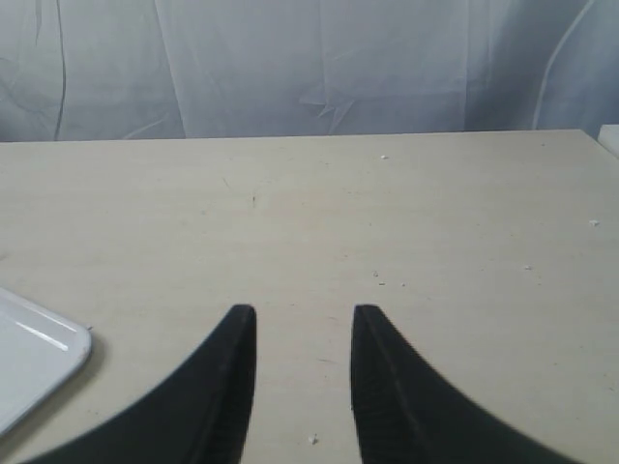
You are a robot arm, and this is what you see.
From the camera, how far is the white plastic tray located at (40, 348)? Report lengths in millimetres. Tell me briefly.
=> The camera sees the white plastic tray located at (40, 348) at a depth of 351 mm.
